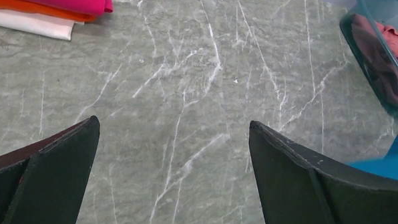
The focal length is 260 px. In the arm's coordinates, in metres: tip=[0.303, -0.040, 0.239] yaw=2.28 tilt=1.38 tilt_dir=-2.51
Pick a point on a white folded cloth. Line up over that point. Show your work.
White folded cloth: pixel (31, 24)
Spot straight below the gripper: (112, 183)
Error right in the picture ≈ -0.144 m
Error up in the picture ≈ 0.200 m
Picture right, in the arm's axes = (cos(yaw), sin(yaw)) = (cos(2.28), sin(2.28)) = (-0.651, 0.759)
Picture up, in the arm's axes = (-sin(yaw), cos(yaw)) = (-0.759, -0.651)
Move = error right · picture right + error up · picture up = -0.144 · (-0.651, 0.759) + 0.200 · (-0.759, -0.651) = (-0.058, -0.239) m
Goal = tip + move = (0.303, -0.040) + (-0.058, -0.239) = (0.245, -0.279) m
Length of the move = √((-0.058)² + (-0.239)²) = 0.246 m
Lined up before moving (within 0.02 m)? 0.246 ≥ 0.02, so no
